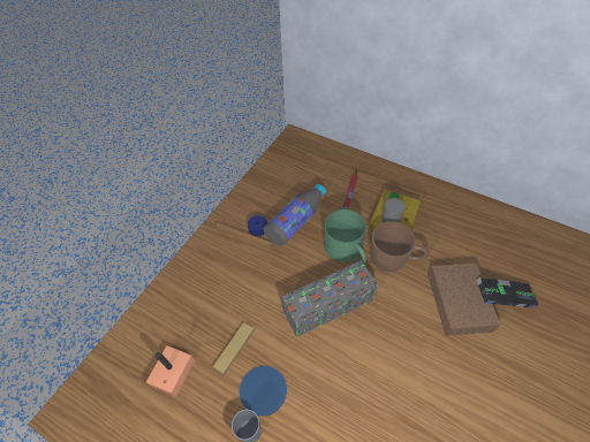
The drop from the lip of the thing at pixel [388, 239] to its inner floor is 70 millimeters.
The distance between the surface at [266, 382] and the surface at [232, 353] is 86 millimeters.
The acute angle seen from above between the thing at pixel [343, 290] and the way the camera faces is 66 deg.
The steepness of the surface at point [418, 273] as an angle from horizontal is 0 deg.
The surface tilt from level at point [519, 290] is 20 deg.
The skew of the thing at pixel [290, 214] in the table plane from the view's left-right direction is 51 deg.
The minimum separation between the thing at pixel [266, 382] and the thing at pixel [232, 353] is 35 millimeters.
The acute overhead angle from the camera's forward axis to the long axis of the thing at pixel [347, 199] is 19 deg.
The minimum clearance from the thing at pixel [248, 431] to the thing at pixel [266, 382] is 7 millimeters.
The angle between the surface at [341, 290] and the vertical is 90 deg.
